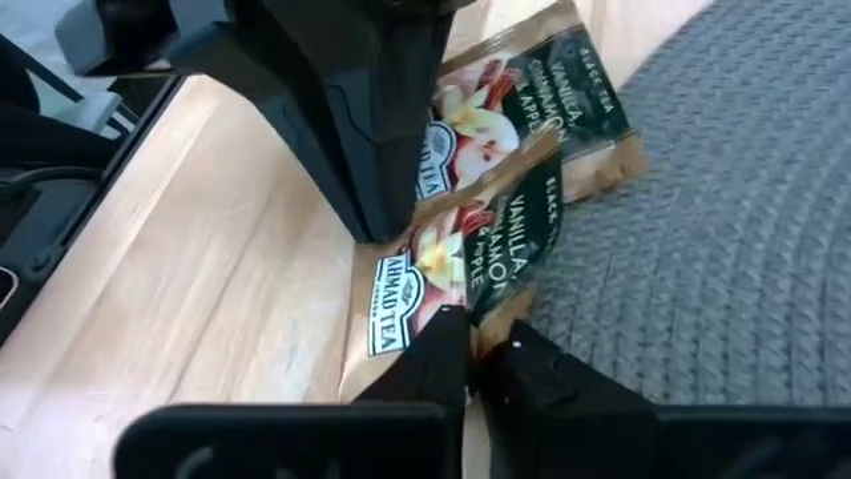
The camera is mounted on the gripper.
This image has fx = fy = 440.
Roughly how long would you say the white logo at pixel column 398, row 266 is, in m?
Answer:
around 0.029 m
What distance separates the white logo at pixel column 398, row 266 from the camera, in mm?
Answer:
around 127 mm
